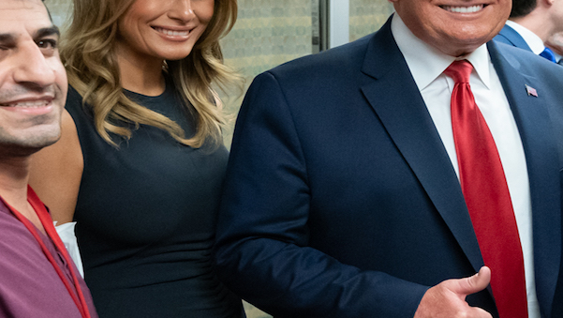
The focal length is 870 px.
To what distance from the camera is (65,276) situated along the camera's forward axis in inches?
46.3

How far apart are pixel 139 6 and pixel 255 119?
424 millimetres

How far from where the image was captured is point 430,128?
62.3 inches

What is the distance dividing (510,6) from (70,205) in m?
0.92

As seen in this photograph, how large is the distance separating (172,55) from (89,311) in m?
0.79

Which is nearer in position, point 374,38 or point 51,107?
point 51,107

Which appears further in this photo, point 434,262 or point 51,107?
point 434,262

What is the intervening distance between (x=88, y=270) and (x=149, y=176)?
0.72ft

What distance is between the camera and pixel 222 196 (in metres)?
1.67

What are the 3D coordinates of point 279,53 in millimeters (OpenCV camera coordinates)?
(-3, -393, 3287)

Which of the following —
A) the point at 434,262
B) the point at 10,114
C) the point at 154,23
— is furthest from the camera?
the point at 154,23

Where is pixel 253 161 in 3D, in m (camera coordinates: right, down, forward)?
(-0.05, 0.01, 1.59)

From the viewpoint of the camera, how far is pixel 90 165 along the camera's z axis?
1.70 m

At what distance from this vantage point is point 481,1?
5.35 feet

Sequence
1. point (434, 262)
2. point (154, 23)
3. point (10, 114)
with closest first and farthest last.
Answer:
point (10, 114) < point (434, 262) < point (154, 23)

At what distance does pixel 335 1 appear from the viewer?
3255 millimetres

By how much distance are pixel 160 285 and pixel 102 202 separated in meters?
0.20

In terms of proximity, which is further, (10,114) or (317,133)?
(317,133)

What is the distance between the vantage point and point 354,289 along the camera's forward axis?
4.78ft

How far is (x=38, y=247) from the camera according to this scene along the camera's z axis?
1141mm

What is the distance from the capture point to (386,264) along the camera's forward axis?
5.13 ft

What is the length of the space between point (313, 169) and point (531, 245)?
451 millimetres

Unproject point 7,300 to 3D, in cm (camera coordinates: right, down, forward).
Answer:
(-30, 16, 100)
